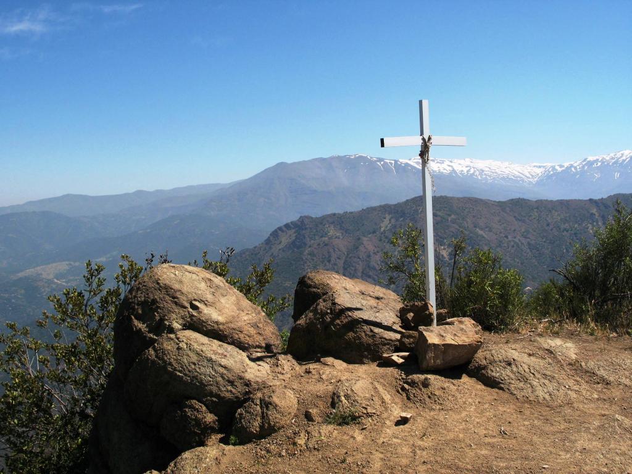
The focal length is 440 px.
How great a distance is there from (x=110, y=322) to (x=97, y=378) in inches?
54.1

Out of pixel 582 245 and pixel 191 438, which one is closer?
pixel 191 438

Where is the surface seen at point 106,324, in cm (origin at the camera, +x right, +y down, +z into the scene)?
(-543, 226, 1129)

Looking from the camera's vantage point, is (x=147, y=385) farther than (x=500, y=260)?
No

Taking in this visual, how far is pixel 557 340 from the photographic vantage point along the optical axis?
25.3 ft

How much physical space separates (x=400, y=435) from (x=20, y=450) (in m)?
8.60

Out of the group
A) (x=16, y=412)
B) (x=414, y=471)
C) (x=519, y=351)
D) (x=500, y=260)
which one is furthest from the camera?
(x=500, y=260)

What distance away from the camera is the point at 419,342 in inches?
272

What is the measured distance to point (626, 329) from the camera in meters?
8.96

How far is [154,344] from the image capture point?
675 centimetres

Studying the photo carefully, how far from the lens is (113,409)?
7164 millimetres

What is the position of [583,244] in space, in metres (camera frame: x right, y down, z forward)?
(7.43, 0.21, 12.09)

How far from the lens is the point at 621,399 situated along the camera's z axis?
6273 millimetres

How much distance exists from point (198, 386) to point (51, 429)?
20.0 ft

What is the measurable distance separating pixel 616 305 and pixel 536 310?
67.5 inches

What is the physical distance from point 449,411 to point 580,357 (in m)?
2.90

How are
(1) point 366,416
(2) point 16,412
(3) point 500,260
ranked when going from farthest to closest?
(3) point 500,260 > (2) point 16,412 > (1) point 366,416

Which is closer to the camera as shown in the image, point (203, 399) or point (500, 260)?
point (203, 399)

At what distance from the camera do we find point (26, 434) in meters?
10.1

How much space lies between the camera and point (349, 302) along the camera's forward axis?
8.06m

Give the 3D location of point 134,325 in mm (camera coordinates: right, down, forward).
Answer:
(-2923, 1429, 7023)

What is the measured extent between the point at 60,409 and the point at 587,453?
36.8 ft

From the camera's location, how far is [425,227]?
27.2 ft
